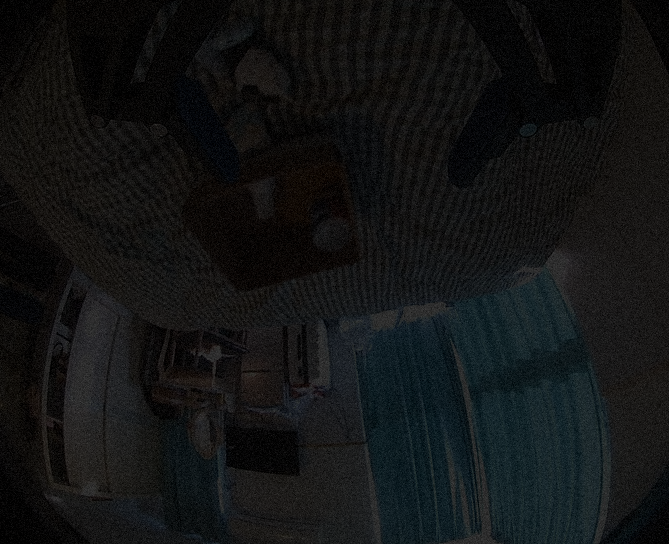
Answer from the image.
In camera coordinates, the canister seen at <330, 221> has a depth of 37.1 centimeters.
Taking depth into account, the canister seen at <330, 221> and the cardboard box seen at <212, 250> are 18.4 centimeters apart.
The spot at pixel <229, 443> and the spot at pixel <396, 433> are 153.9 centimeters apart.
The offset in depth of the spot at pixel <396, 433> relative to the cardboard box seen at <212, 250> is 148.8 centimeters.
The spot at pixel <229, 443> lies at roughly 175.5 centimeters from the camera.
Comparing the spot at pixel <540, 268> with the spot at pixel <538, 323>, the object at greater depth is the spot at pixel <538, 323>.
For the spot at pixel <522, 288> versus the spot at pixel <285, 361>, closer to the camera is the spot at pixel <522, 288>.
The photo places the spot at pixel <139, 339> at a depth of 200.6 centimeters.
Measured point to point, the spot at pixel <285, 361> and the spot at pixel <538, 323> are 177.7 centimeters apart.
